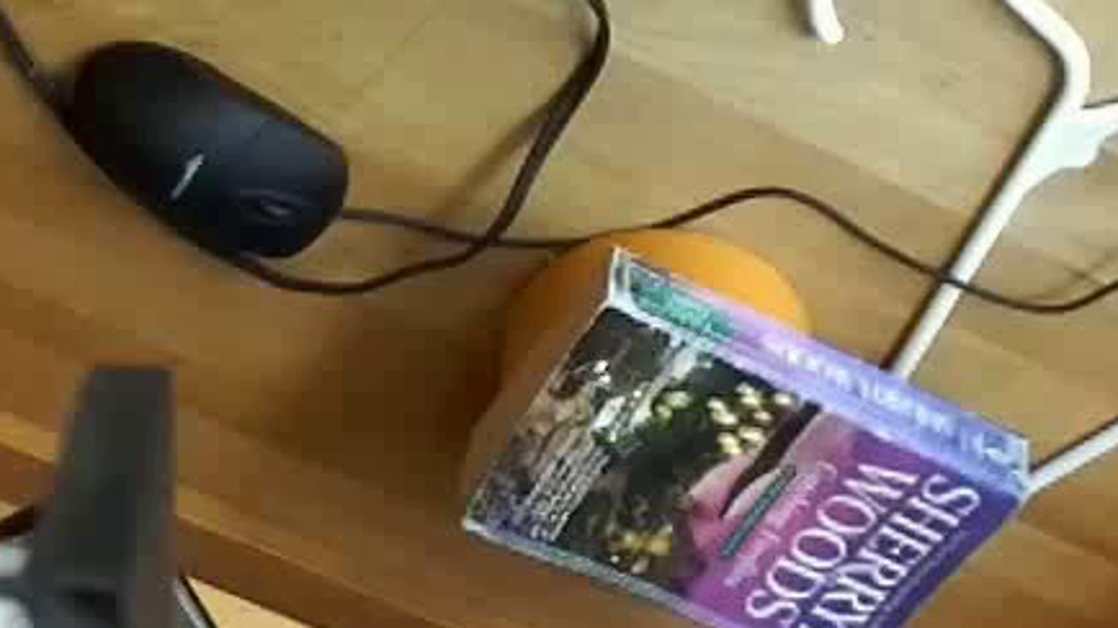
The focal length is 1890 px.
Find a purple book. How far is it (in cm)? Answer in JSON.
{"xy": [720, 467], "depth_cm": 66.1}
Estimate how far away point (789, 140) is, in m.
0.67
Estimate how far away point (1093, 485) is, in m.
0.74
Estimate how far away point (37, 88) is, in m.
0.70
